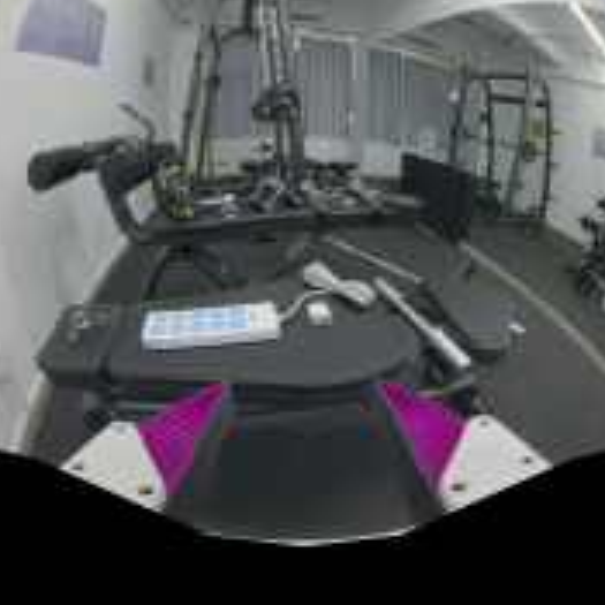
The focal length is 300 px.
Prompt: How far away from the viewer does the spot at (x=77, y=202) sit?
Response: 4.3ft

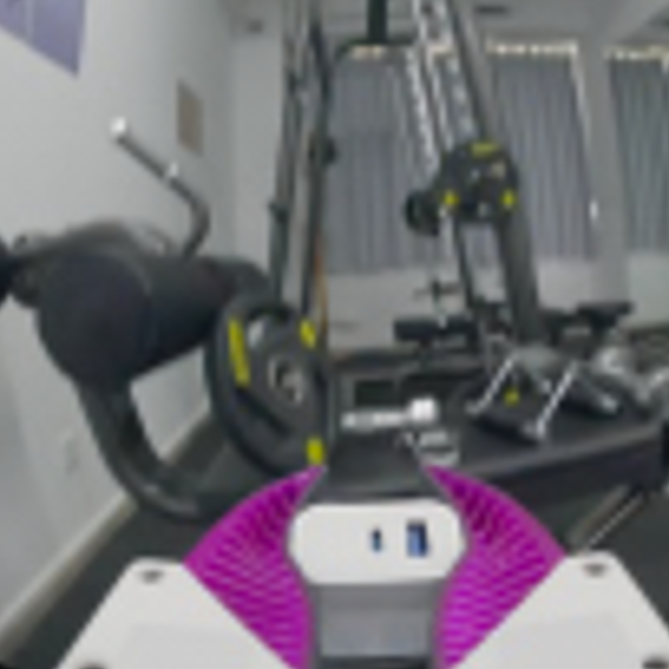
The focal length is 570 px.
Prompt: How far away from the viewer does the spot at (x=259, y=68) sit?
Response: 12.1ft

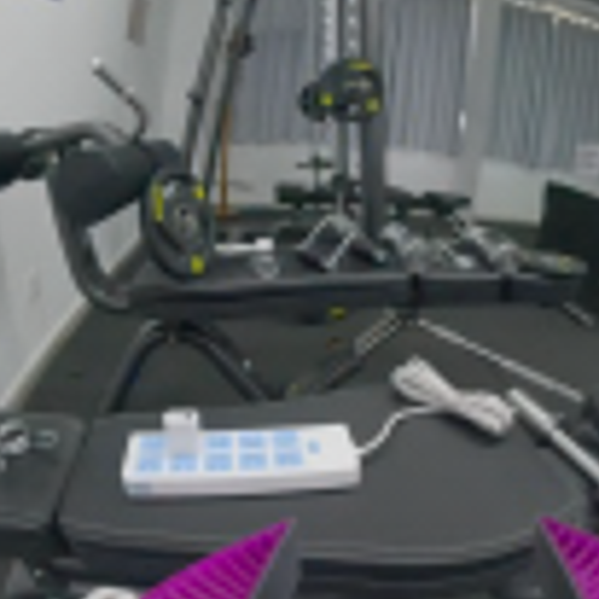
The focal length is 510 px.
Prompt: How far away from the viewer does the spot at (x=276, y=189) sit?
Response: 10.4ft

